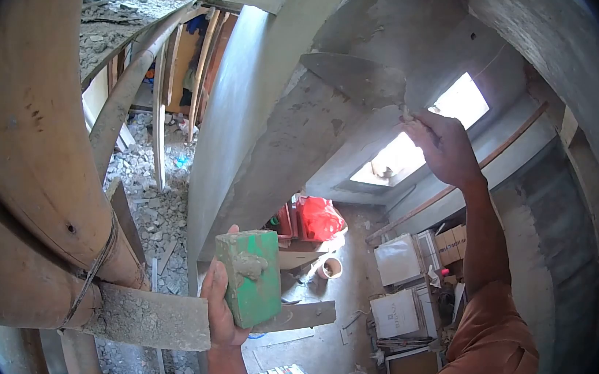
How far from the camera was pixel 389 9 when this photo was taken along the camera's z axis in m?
0.20

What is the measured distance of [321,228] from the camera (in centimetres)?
162.0

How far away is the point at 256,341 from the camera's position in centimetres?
164.6

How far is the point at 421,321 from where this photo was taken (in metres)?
1.96

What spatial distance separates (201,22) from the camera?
156.6 cm

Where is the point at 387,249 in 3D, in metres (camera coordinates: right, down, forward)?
(1.555, 1.096, 3.653)

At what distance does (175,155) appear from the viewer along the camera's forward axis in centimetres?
256.4

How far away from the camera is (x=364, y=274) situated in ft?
8.75

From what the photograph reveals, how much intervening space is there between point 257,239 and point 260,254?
0.063ft

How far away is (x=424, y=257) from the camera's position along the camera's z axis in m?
2.50

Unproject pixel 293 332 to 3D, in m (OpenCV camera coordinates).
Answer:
(-0.043, 1.392, 1.825)

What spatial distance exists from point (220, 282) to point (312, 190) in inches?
84.21

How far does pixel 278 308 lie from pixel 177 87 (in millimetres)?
2908

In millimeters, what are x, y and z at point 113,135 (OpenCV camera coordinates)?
(-321, -89, 284)

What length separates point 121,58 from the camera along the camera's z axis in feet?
4.86
